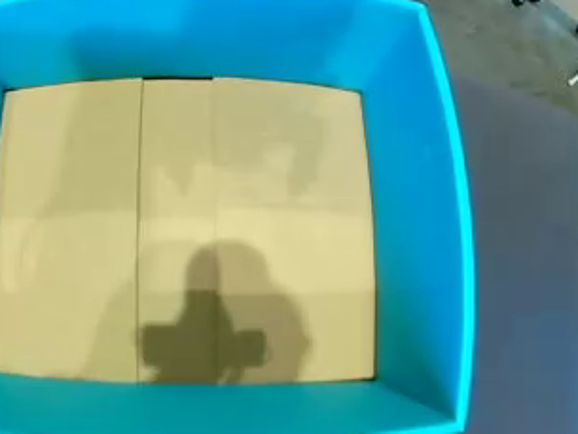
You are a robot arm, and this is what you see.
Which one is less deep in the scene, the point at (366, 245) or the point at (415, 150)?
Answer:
In the depth comparison of the point at (366, 245) and the point at (415, 150), the closer one is the point at (415, 150).
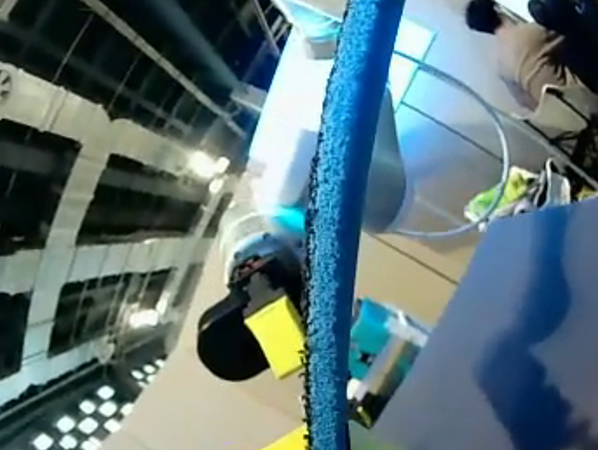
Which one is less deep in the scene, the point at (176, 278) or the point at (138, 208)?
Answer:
In the depth comparison of the point at (176, 278) and the point at (138, 208), the closer one is the point at (138, 208).
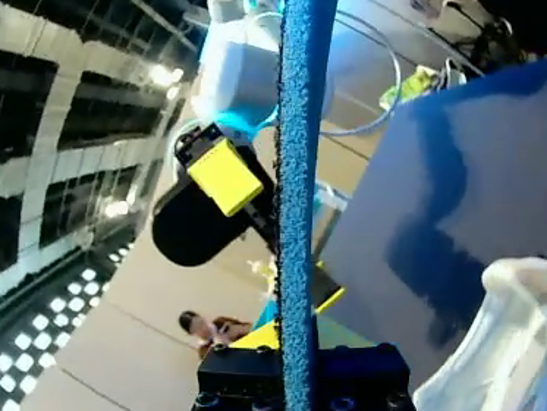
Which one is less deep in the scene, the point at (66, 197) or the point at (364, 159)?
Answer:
In the depth comparison of the point at (66, 197) and the point at (364, 159), the closer one is the point at (364, 159).
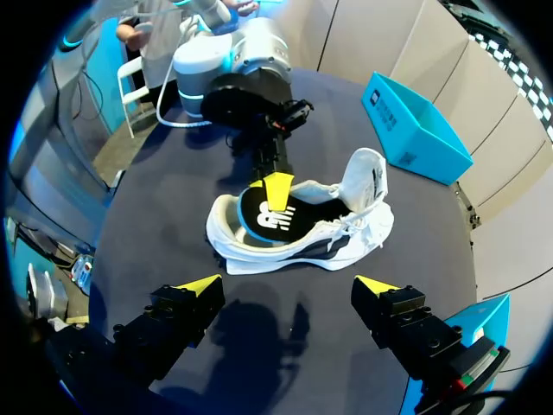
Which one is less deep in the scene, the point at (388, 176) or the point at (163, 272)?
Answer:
In the depth comparison of the point at (388, 176) and the point at (163, 272), the closer one is the point at (163, 272).
